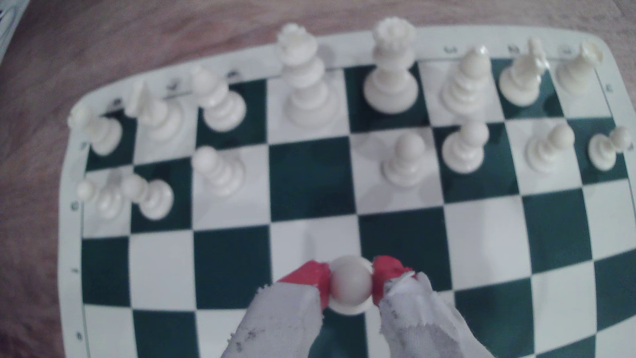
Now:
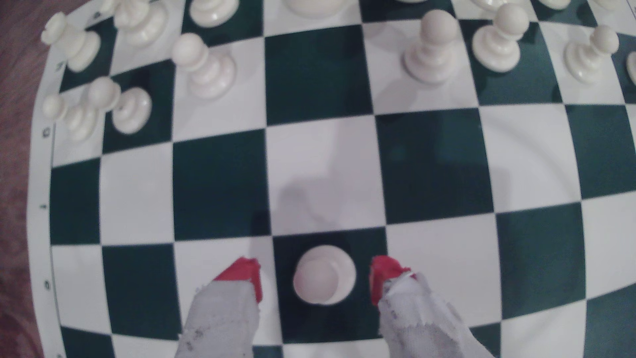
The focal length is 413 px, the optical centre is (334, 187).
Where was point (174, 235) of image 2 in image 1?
[196, 305]
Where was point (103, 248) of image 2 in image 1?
[134, 311]
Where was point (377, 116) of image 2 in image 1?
[359, 216]
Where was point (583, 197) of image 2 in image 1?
[533, 272]
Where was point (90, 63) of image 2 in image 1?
[114, 149]
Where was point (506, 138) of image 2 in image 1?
[465, 230]
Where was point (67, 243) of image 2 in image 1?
[99, 303]
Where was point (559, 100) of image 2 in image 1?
[517, 192]
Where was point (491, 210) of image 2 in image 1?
[450, 288]
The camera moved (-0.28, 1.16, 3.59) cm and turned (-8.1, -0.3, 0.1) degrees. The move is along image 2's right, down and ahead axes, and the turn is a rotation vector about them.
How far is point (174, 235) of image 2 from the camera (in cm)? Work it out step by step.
In image 1: (196, 305)
Lens distortion: too large to triangulate
Depth by eye: about 13.5 cm
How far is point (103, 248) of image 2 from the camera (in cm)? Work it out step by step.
In image 1: (134, 311)
Lens distortion: too large to triangulate
Depth by eye: about 13.7 cm
